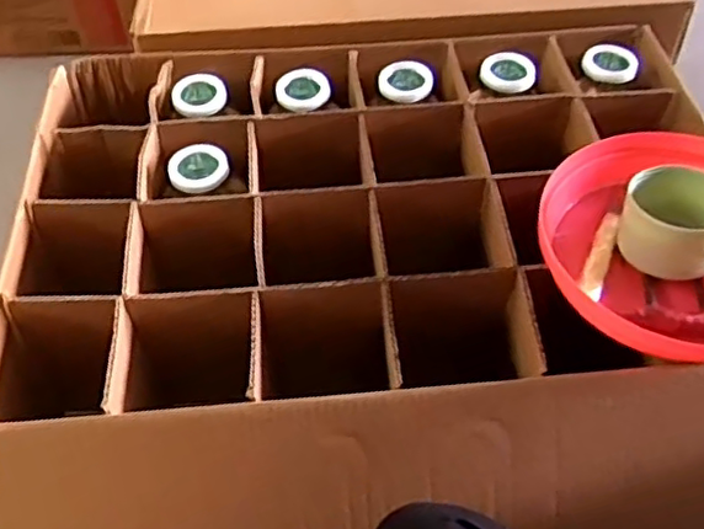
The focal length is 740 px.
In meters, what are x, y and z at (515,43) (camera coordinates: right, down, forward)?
(0.191, -0.259, 0.893)

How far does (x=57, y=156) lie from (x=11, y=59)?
0.994 metres

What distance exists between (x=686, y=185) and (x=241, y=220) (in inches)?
16.07

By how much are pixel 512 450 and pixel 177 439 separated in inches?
10.50

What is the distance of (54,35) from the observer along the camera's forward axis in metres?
1.579

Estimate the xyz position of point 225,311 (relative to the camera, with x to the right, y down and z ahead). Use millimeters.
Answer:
(-110, 42, 645)

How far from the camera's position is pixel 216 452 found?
0.571 m

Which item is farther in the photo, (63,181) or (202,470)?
(63,181)

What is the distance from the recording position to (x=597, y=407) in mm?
592

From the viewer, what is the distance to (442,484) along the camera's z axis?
1.929 feet

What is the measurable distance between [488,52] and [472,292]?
13.01 inches

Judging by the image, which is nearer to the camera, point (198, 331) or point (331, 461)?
point (331, 461)

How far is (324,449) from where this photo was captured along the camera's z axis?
1.901 feet

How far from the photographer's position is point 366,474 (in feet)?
1.930

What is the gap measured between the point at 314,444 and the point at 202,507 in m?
0.104

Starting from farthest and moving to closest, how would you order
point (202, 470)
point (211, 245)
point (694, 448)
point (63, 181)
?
point (63, 181) > point (211, 245) > point (694, 448) > point (202, 470)

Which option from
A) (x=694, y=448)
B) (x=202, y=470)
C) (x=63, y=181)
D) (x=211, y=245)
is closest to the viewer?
(x=202, y=470)

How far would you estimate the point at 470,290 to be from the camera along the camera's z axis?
703 millimetres

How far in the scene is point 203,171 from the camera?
2.468ft

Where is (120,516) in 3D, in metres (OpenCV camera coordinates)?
(-0.184, 0.199, 0.575)

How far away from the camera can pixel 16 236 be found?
0.682 metres

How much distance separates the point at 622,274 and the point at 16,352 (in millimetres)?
552

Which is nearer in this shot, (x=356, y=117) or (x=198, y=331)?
(x=198, y=331)
